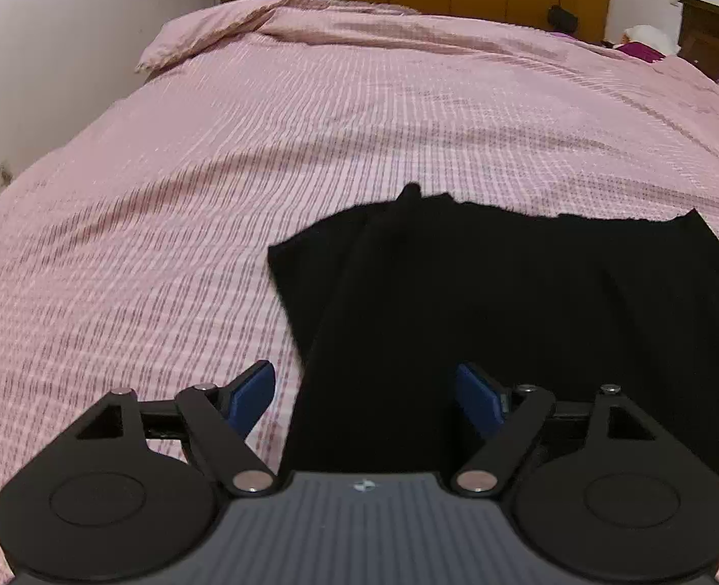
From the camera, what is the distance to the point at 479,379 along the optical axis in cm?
12.7

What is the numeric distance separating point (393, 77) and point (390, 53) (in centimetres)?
21.0

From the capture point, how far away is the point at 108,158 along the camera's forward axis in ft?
1.274

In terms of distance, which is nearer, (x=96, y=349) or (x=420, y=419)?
(x=420, y=419)

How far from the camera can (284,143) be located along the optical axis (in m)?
0.347

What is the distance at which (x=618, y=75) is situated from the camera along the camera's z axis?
0.739 meters

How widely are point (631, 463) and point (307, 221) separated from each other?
0.261 metres

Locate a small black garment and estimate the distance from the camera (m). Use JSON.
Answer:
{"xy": [494, 316], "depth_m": 0.208}

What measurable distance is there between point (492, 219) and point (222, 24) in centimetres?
89.8

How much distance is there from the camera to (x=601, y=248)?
263 mm

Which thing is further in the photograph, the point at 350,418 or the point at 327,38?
the point at 327,38

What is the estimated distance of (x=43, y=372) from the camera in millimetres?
187

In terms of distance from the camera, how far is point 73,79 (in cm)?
126.2

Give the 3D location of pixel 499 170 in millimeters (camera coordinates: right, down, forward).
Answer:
(137, -119, 343)

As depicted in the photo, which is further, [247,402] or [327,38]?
[327,38]

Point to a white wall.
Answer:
[37,62]

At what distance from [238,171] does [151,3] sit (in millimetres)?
2560

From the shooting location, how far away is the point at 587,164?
35.6 cm

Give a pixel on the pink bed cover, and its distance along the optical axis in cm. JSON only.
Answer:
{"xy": [215, 189], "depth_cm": 31.5}

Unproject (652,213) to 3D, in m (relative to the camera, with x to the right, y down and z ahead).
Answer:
(0.305, -0.080, 0.308)
